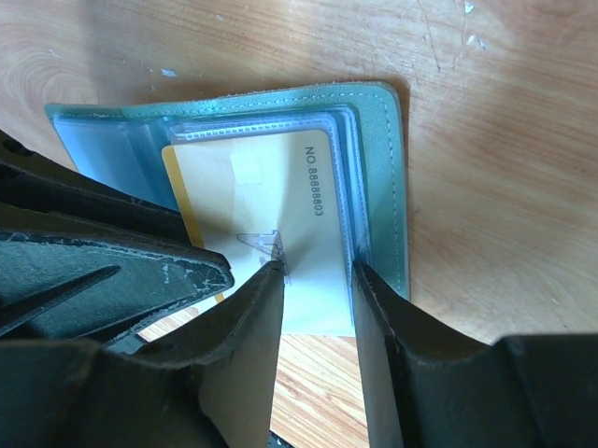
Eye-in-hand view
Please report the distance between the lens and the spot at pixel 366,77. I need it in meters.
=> 0.116 m
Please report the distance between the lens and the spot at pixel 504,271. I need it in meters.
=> 0.120 m
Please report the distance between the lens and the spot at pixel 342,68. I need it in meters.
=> 0.119 m
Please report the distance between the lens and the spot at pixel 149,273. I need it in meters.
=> 0.131 m
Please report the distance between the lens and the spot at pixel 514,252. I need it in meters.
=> 0.115 m
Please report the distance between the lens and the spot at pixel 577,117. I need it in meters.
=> 0.091 m
